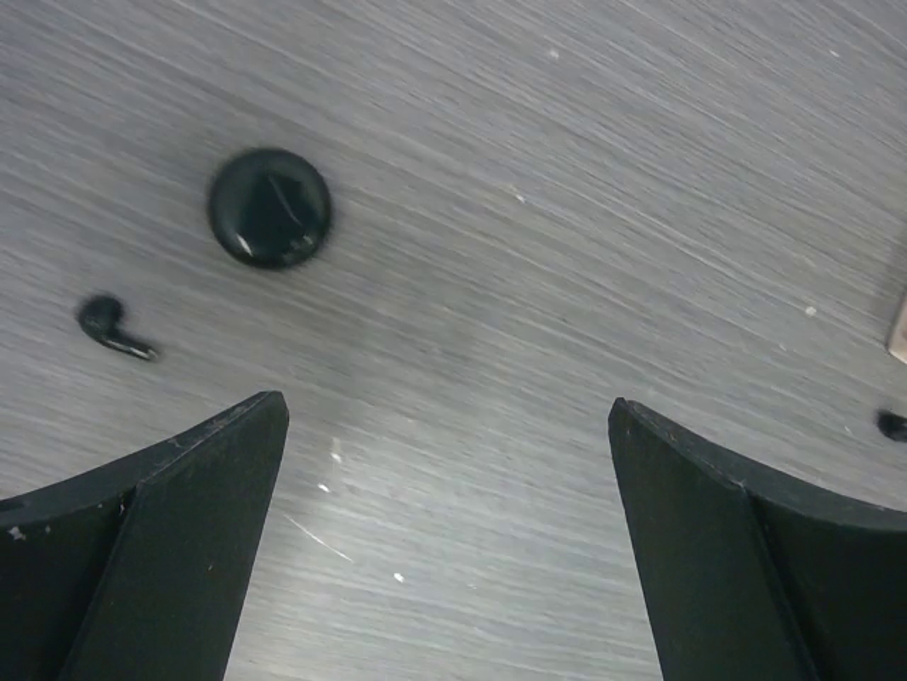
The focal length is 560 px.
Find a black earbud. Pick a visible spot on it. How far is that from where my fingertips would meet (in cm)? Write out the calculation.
Where the fingertips would meet: at (445, 405), depth ≈ 14.9 cm
Black earbud: at (102, 312), depth ≈ 21.4 cm
Forward = object depth - fingertip depth = 21.4 - 14.9 = 6.5 cm
Right of the fingertips ≈ -13.4 cm
Down from the fingertips ≈ -2.8 cm
Total distance = √(forward² + right² + down²) = √(6.5² + (-13.4)² + (-2.8)²) = 15.2 cm
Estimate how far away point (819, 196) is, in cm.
30.8
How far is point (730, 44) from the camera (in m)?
0.289
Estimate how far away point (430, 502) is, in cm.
25.9
